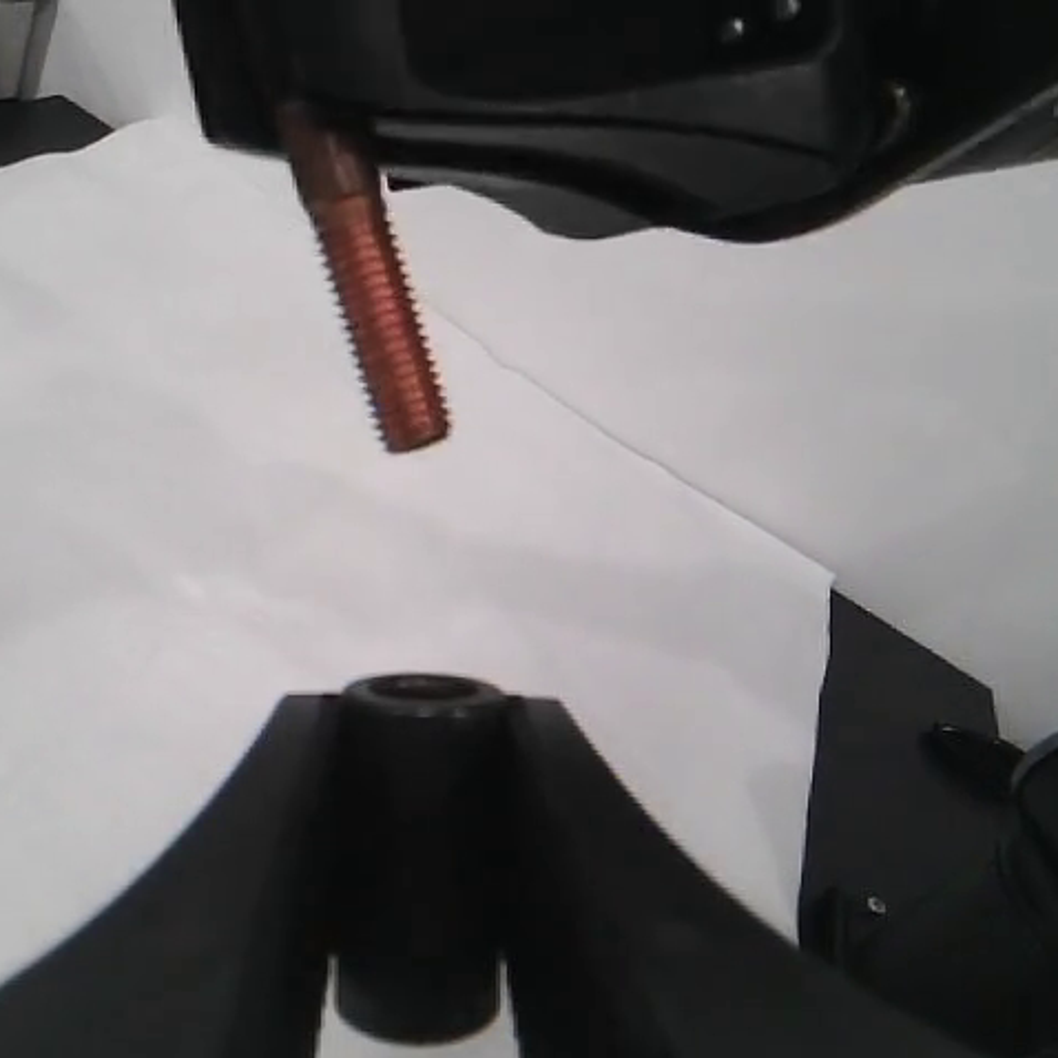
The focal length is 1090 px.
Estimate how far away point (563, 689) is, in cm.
53.2
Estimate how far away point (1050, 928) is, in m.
0.386
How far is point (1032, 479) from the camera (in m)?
0.644
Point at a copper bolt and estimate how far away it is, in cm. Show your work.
Location: (335, 175)
Opposite edges: (315, 113), (427, 446)
Span in pixels = sqrt((427 - 315)**2 + (446 - 113)**2) = 351 px
True span ~ 3.7 cm
Distance = focal length * true span / span in pixels = 1090 * 3.7 / 351 = 11.5 cm
